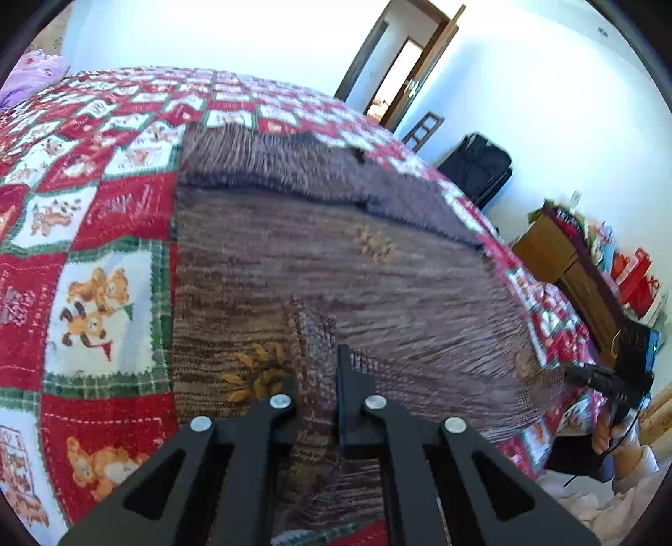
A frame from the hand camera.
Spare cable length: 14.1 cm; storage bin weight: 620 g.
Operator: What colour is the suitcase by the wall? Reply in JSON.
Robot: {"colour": "black"}
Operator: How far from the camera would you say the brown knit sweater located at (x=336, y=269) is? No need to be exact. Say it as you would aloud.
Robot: nineteen centimetres
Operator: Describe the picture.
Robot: A gripper reaches over a brown knit garment laid on a bed with a red and white patchwork-print cover, with an open door, a black suitcase, a cluttered wooden dresser and a person's hand holding a black device in view.
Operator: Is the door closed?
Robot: No, it's open.
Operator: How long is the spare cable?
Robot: The spare cable is 14.1 cm long.
